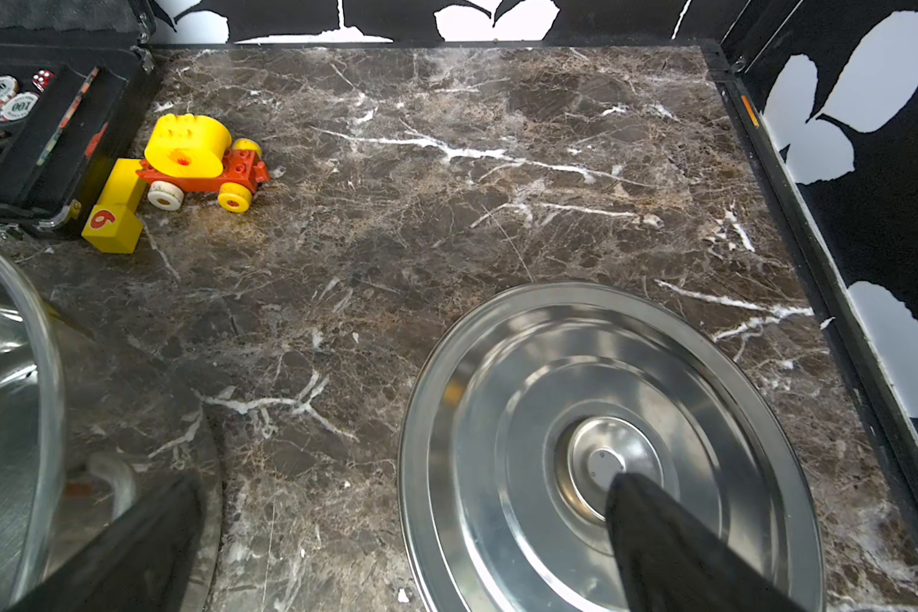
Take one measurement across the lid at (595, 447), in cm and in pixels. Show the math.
Physical size ≈ 26.5 cm
Opposite edges: (401, 449), (789, 446)
Size in the image = √((789 − 401)² + (449 − 446)²) = 388 px
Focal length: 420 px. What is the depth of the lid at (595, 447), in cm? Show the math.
Distance = focal length × physical size / size in the image = 420 × 26.5 / 388 = 28.7 cm
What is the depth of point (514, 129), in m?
0.422
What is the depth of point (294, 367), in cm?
32.1
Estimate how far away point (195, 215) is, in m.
0.385
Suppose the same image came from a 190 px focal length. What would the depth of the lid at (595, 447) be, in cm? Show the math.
Distance = focal length × physical size / size in the image = 190 × 26.5 / 388 = 13.0 cm
